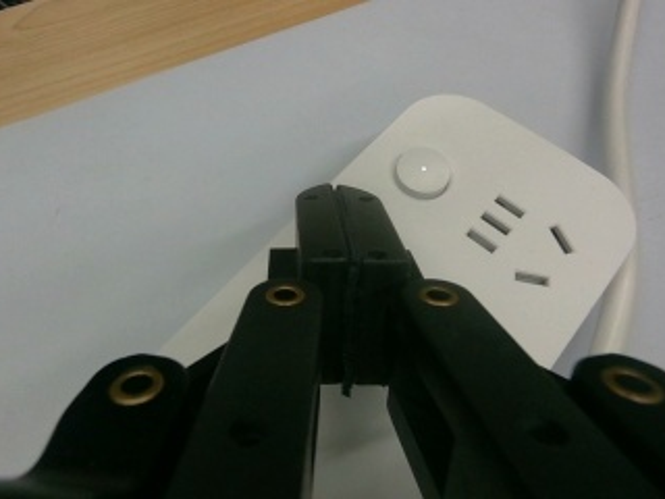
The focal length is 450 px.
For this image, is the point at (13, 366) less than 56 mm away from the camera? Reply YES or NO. NO.
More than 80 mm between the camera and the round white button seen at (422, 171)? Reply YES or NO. YES.
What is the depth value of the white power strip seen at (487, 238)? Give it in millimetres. Around 117 mm.
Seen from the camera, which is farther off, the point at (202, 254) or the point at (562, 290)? The point at (202, 254).
